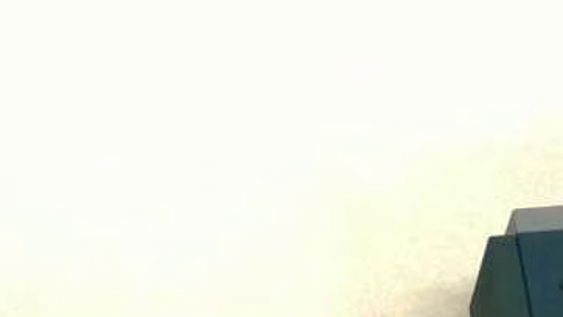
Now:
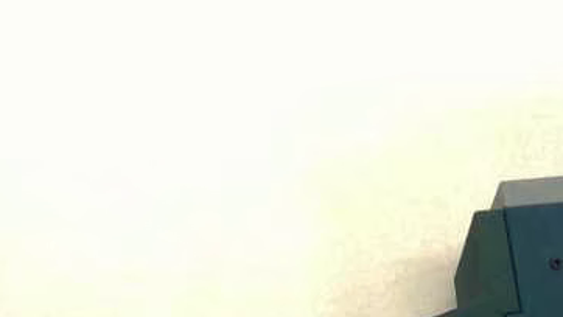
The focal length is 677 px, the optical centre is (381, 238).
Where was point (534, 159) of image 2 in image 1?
[545, 195]
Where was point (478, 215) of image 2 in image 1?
[492, 240]
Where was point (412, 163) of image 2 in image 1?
[429, 199]
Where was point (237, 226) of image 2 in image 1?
[261, 256]
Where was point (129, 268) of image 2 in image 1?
[159, 295]
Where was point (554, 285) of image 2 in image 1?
out of view
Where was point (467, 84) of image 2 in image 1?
[480, 126]
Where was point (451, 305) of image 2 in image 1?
out of view
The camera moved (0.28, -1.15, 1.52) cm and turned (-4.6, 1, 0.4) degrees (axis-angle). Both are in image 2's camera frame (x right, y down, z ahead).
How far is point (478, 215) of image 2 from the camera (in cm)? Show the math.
Same point in image 1: (492, 240)
Lens distortion: small
Corrected for the turn = (492, 240) rotated by (4.6, -1, -0.4) degrees = (480, 185)
Disparity in y = 185 - 215 = -30 px
Pixels from centre = 185 - 238 = -53 px
Depth = (focal length * move down - pixels from centre * move ahead) / disparity = (677 * (-1.15) - (-53) * 1.52) / (-30) = (-778.55 - (-80.56)) / (-30) = -697.99 / (-30) = 23.3 cm
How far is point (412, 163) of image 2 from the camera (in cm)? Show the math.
Same point in image 1: (429, 199)
Lens distortion: small
Corrected for the turn = (429, 199) rotated by (4.6, -1, -0.4) degrees = (417, 144)
Disparity in y = 144 - 163 = -19 px
Pixels from centre = 144 - 238 = -94 px
Depth = (focal length * move down - pixels from centre * move ahead) / disparity = (677 * (-1.15) - (-94) * 1.52) / (-19) = (-778.55 - (-142.88)) / (-19) = -635.67 / (-19) = 33.5 cm
